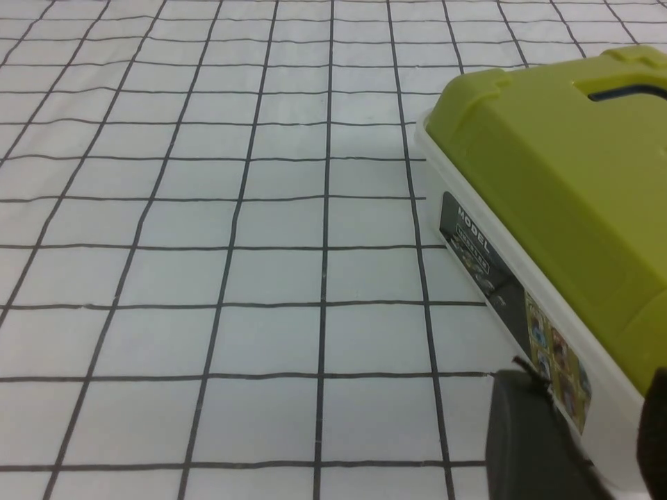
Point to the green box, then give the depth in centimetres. [628, 209], 22.2 cm
